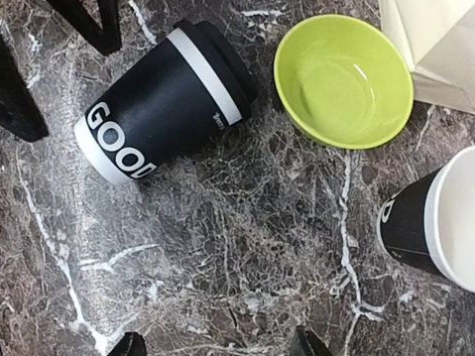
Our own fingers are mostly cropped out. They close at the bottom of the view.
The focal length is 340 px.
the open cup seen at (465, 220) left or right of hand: right
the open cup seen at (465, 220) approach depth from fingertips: 7.2 cm
